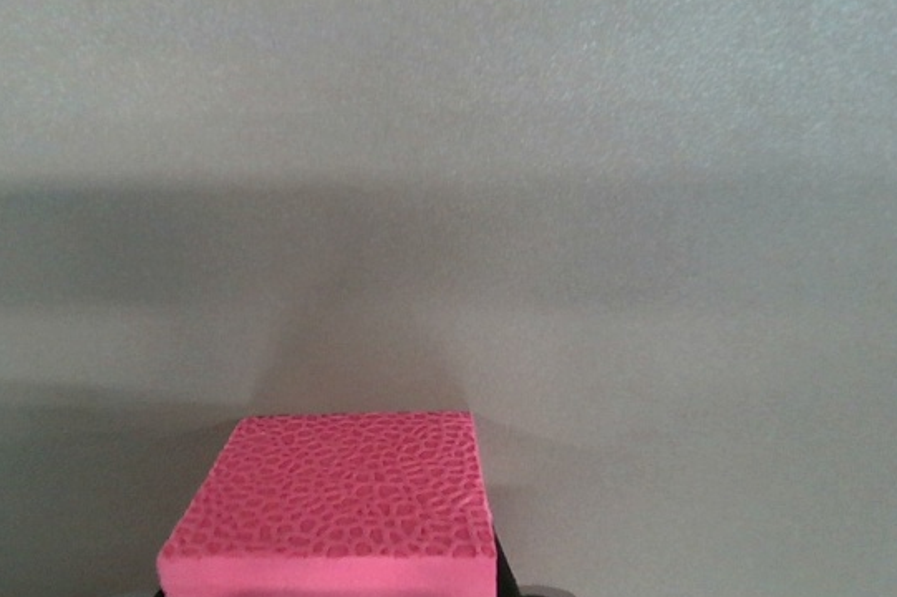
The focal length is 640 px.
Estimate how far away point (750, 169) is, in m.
0.14
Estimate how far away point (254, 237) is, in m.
0.15
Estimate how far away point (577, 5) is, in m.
0.14
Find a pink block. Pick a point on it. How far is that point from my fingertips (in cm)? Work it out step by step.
Where the fingertips would meet: pixel (349, 549), depth ≈ 16.4 cm
Pink block: pixel (327, 566), depth ≈ 11.4 cm
Ahead = object depth - fingertip depth = 11.4 - 16.4 = -5.0 cm
Right of the fingertips ≈ -0.1 cm
Down from the fingertips ≈ -1.5 cm
Total distance = √(ahead² + right² + down²) = √((-5.0)² + (-0.1)² + (-1.5)²) = 5.2 cm
